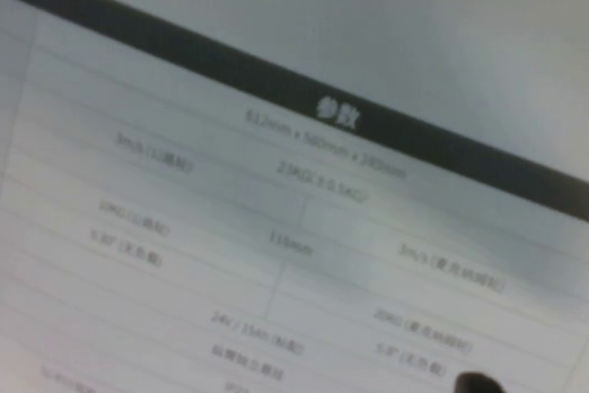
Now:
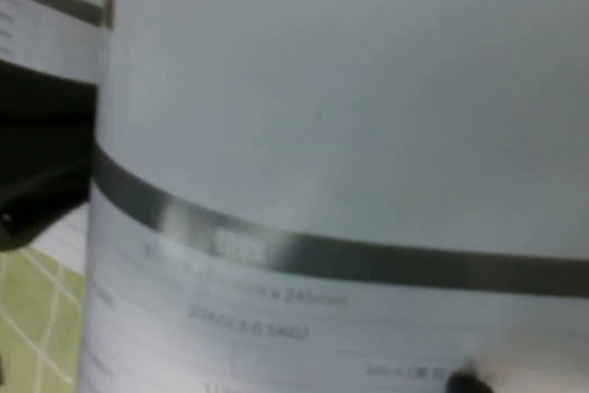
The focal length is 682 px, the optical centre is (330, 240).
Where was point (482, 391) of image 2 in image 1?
on the gripper
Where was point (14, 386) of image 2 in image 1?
out of view
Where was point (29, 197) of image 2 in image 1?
out of view
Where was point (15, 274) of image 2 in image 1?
out of view
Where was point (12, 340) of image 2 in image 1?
out of view
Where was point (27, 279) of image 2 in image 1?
out of view
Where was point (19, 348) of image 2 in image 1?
out of view
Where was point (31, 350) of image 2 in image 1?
out of view
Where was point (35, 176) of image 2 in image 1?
out of view
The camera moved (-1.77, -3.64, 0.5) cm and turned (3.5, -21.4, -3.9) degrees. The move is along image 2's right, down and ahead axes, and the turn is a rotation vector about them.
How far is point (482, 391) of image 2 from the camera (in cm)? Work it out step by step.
In image 1: it moves with the camera, so can't triangulate
Depth by eye ≈ 10.7 cm
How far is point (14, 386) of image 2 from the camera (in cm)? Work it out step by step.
In image 1: out of view, so can't triangulate
Depth by eye ≈ 37.0 cm
